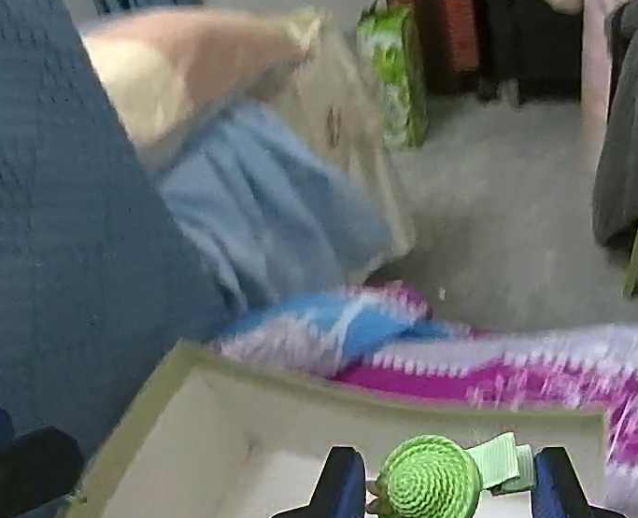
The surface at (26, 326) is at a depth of 307 millimetres.
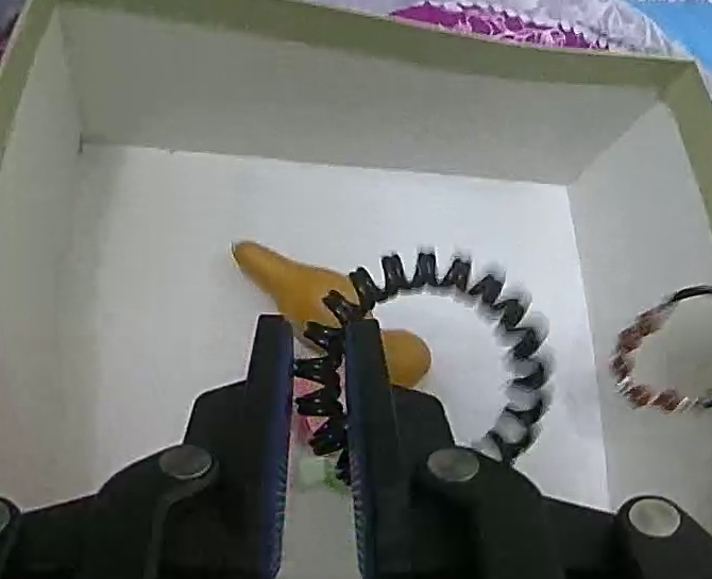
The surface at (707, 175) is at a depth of 223 millimetres.
